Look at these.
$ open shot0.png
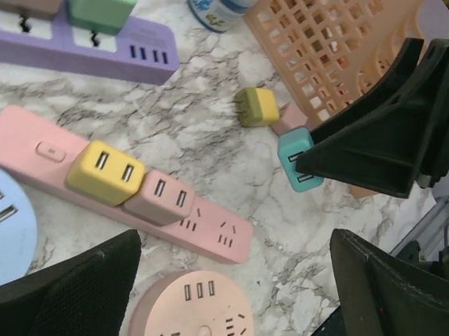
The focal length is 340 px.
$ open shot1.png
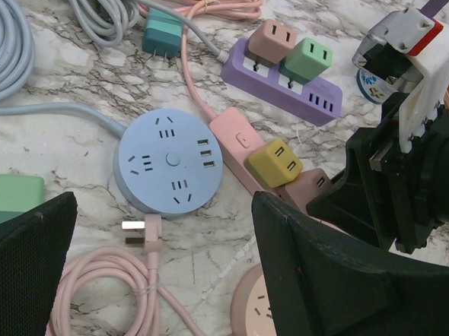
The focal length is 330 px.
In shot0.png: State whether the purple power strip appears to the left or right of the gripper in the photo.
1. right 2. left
2
